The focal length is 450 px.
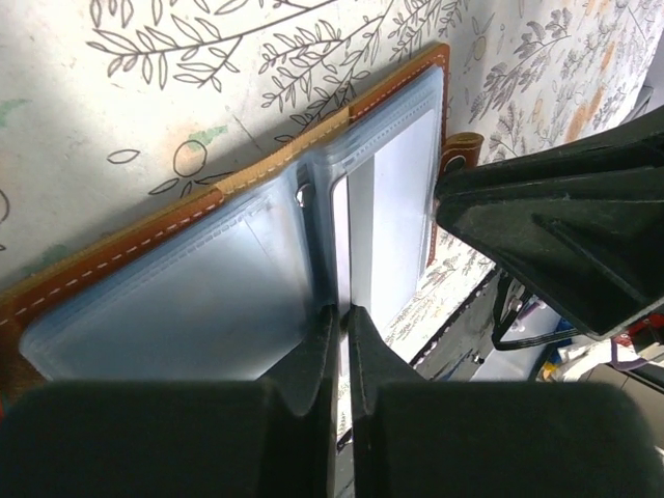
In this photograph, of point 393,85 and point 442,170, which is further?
point 442,170

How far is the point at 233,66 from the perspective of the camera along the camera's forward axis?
9.8 cm

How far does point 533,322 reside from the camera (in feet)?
1.490

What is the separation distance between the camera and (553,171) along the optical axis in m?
0.163

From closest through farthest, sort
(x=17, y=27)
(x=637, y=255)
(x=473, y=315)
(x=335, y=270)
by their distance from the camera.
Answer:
(x=17, y=27) < (x=335, y=270) < (x=637, y=255) < (x=473, y=315)

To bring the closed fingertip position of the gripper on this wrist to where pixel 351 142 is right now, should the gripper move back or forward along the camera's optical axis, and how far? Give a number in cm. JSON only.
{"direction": "back", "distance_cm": 3.1}

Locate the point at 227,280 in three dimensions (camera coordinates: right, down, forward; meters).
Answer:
(-0.025, 0.008, 0.109)

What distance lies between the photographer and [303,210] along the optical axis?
0.399 ft

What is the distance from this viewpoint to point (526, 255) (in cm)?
16.6

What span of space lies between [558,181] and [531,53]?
3.97 inches

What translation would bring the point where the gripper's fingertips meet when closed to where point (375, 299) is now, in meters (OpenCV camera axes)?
(0.011, -0.002, 0.011)

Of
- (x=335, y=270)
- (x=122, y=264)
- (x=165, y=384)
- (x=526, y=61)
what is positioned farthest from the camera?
(x=526, y=61)

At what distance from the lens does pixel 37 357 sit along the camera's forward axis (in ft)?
0.267

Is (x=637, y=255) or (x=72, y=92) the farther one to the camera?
(x=637, y=255)

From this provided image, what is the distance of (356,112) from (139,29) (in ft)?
0.206

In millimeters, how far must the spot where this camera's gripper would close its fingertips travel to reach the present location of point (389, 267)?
24

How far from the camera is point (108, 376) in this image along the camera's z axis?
9.3 cm

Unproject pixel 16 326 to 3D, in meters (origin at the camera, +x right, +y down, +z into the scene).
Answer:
(-0.057, 0.014, 0.082)

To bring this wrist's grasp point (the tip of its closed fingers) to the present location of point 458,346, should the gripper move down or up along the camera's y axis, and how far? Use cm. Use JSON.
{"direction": "down", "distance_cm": 5.1}

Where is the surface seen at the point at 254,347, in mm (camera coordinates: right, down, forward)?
(-21, 27, 125)

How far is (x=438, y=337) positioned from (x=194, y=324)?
0.212 metres

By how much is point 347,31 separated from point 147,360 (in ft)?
0.313

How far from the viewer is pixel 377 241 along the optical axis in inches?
5.75

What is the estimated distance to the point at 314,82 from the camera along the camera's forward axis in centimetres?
11.7

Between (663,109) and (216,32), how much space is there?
158 mm

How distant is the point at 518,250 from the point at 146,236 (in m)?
0.130

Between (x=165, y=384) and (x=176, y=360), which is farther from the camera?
(x=176, y=360)
